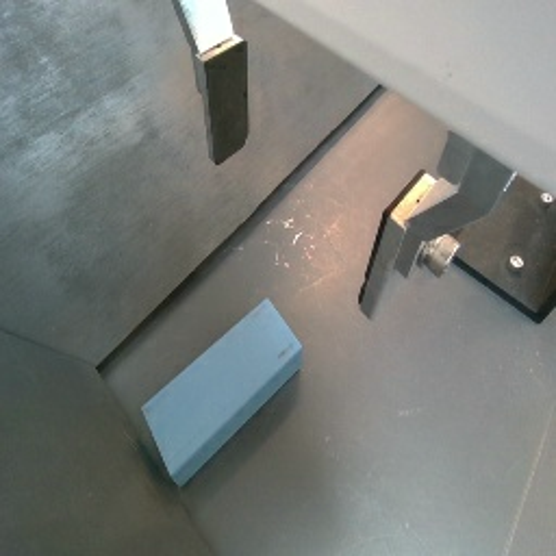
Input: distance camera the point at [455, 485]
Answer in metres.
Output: Relative to the camera, the point at [455, 485] sits at a depth of 0.211 metres.
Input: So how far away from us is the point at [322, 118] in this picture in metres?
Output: The point at [322, 118] is at a depth of 0.356 metres.
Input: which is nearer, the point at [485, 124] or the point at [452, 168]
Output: Weighing the point at [485, 124] against the point at [452, 168] for camera distance, the nearer is the point at [485, 124].
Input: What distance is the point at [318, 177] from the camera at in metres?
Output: The point at [318, 177] has a depth from the camera of 0.344 metres.
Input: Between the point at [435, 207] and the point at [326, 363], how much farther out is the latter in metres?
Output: With the point at [435, 207] set to zero depth, the point at [326, 363] sits at 0.154 metres.
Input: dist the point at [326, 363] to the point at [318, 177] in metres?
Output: Measured in 3D, the distance from the point at [326, 363] to the point at [318, 177] is 0.156 metres.
